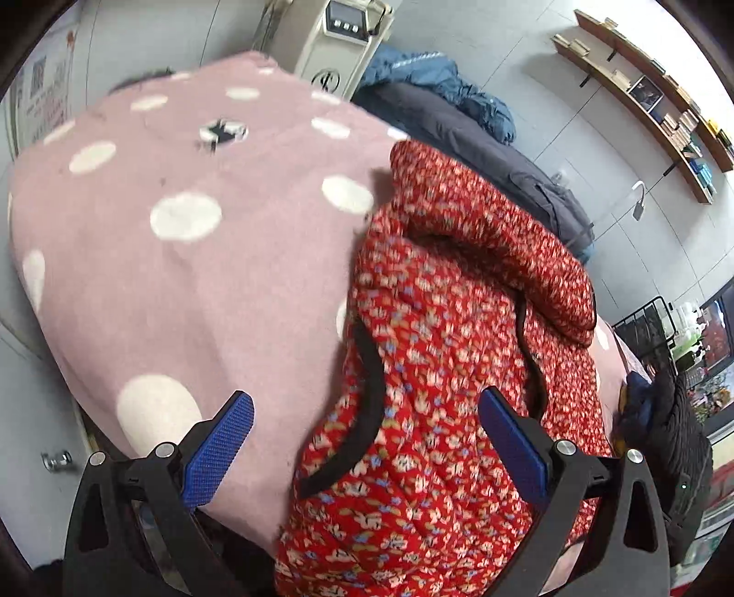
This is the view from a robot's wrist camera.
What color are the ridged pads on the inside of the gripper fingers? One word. Blue
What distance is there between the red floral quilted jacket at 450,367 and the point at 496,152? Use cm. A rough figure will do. 112 centimeters
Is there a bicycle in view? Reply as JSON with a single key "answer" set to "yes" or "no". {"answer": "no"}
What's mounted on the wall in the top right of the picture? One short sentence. Wooden wall shelves with small items on them.
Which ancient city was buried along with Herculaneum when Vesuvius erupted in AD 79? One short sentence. It was Pompeii.
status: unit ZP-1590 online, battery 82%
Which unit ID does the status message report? Unit ZP-1590
